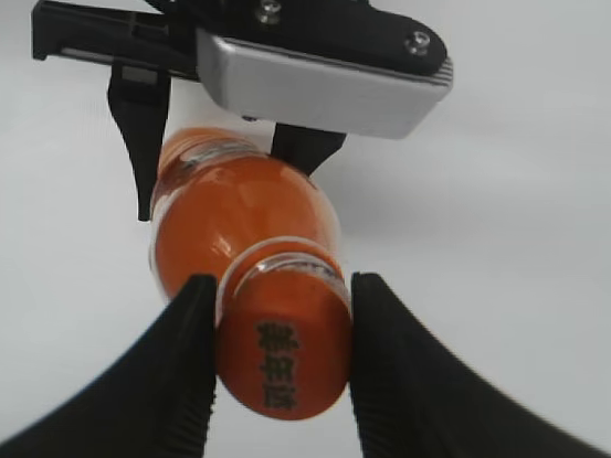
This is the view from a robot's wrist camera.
What's the camera's distance to pixel (578,345)? Give it in meters. Roughly is fine. Tell me briefly.
Answer: It's about 0.43 m away.
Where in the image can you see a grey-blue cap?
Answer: I can't see the grey-blue cap here.
Which one is less deep in the scene, pixel (32,181) or pixel (387,429)? Tell me briefly.
Answer: Pixel (387,429) is closest.
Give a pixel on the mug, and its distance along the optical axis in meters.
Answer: The camera can't see the mug from here.
From where this photo was taken, how far away is the orange cap? Give it in meters. Roughly is fine. Tell me briefly.
Answer: About 0.11 m.
